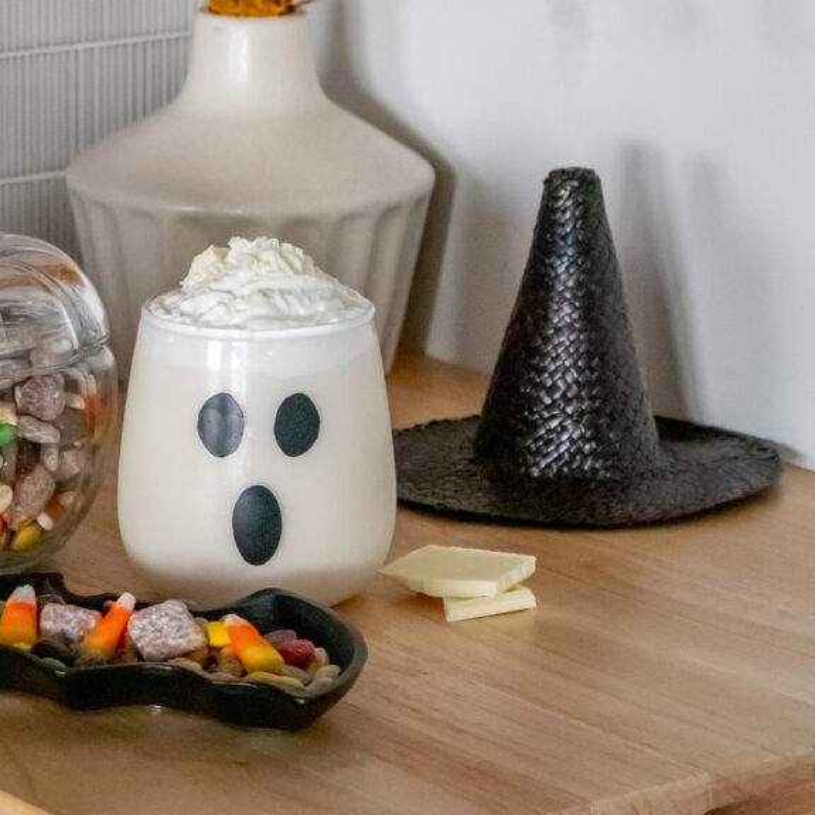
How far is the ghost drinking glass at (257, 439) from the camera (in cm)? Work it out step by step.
Opposite edges: (226, 329), (226, 604)
Actual size: about 10.3 cm
Apparent size = 604 - 329 = 275 px
Focal length: about 3840 px
Distance from the camera = focal length * actual size / apparent size = 3840 * 10.3 / 275 = 143.8 cm
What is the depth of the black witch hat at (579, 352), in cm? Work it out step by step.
Opposite edges: (395, 456), (781, 456)
Actual size: about 16.1 cm
Apparent size = 781 - 395 = 386 px
Distance from the camera = focal length * actual size / apparent size = 3840 * 16.1 / 386 = 160.2 cm
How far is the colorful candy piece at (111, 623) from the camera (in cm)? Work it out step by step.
Opposite edges: (128, 593), (94, 661)
Actual size: about 2.7 cm
Apparent size = sqrt((128 - 94)^2 + (661 - 593)^2) = 76 px
Distance from the camera = focal length * actual size / apparent size = 3840 * 2.7 / 76 = 136.4 cm
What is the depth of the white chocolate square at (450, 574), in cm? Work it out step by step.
Opposite edges: (383, 567), (528, 578)
Actual size: about 5.6 cm
Apparent size = sqrt((528 - 383)^2 + (578 - 567)^2) = 145 px
Distance from the camera = focal length * actual size / apparent size = 3840 * 5.6 / 145 = 148.3 cm
